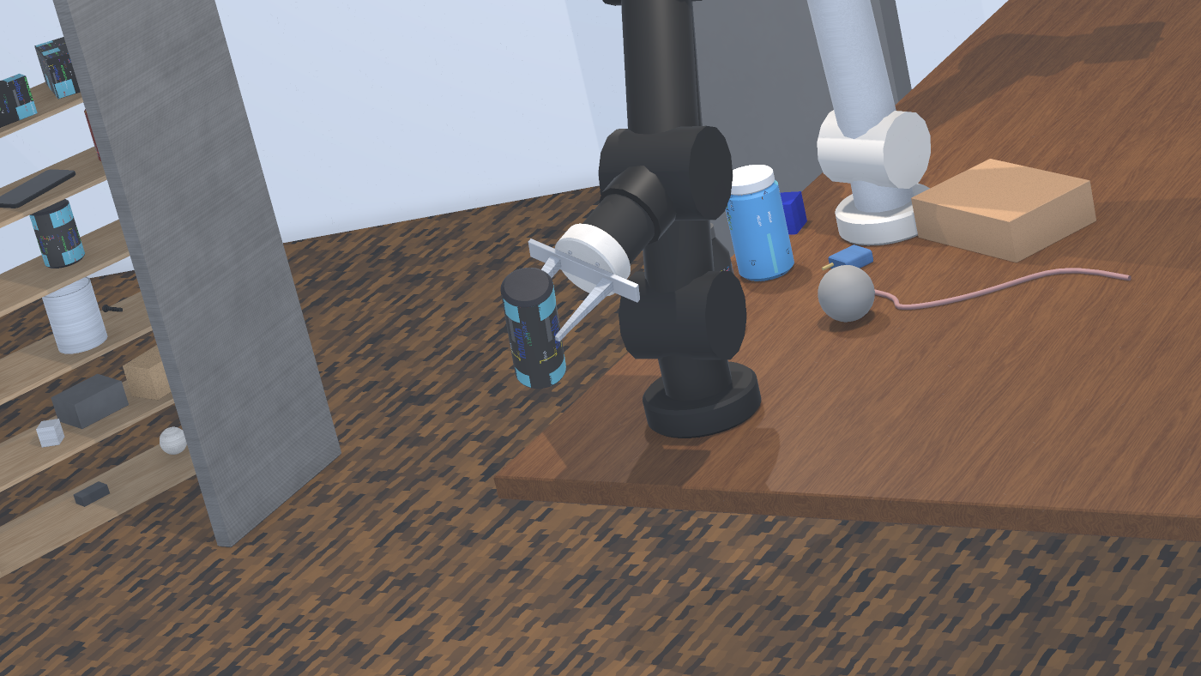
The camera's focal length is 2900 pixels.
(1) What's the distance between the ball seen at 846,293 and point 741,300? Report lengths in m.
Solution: My estimate is 0.20 m.
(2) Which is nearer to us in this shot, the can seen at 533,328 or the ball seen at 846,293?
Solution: The can is closer to the camera.
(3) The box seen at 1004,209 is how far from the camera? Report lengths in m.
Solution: It's about 3.48 m away.
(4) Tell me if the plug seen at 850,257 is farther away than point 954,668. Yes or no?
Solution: no
